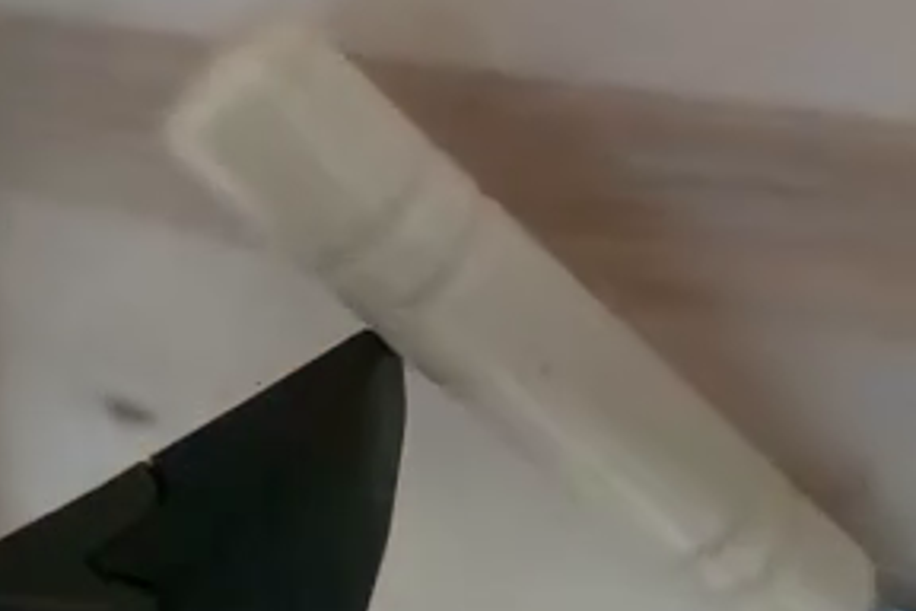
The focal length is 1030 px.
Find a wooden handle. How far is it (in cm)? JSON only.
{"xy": [294, 135], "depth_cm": 9.8}
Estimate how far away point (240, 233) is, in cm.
12.6
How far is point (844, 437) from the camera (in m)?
0.125
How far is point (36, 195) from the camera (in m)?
0.128
